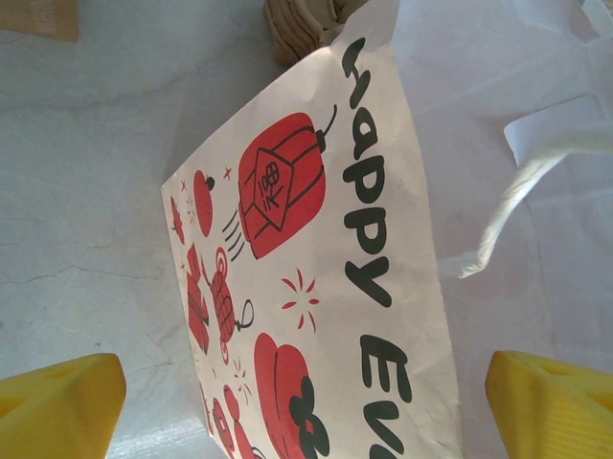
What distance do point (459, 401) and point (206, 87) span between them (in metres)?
0.326

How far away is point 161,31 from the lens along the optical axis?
318mm

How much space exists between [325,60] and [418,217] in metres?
0.058

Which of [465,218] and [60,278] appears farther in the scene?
[60,278]

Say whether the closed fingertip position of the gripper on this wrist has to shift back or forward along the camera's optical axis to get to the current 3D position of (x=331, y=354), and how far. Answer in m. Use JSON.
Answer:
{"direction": "forward", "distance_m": 0.020}

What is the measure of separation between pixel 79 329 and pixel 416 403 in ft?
0.867

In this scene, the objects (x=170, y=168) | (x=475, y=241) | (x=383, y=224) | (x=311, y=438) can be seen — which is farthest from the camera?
(x=170, y=168)

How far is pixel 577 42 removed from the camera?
137 mm

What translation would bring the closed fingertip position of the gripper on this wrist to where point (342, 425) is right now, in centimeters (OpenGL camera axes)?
(1.1, -2.2, -1.7)

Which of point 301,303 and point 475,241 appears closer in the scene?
point 301,303

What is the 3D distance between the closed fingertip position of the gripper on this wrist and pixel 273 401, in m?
0.070

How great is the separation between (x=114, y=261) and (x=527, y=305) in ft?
0.907

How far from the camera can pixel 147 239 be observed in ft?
0.978

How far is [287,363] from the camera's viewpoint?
138 mm

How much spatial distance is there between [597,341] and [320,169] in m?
0.160

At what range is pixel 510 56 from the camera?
0.149 metres

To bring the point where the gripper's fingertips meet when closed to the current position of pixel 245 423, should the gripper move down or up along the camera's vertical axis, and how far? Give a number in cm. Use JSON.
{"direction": "down", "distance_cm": 6.4}

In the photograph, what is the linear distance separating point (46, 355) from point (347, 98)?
27.5 cm

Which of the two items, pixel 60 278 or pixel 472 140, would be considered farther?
pixel 60 278

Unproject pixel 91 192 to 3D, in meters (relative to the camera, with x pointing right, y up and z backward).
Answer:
(-0.158, 0.029, -0.281)

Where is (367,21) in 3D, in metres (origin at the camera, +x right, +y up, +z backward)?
(0.016, 0.050, -0.089)

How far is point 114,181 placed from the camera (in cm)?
29.0

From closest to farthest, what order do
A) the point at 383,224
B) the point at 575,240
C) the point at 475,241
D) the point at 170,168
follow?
the point at 383,224 → the point at 575,240 → the point at 475,241 → the point at 170,168

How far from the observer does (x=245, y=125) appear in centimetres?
15.7

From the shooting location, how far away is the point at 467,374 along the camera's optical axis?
0.770ft

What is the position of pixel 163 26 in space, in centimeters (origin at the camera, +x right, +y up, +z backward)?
(-11.8, 17.6, -32.0)

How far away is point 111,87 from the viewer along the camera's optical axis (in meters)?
0.295
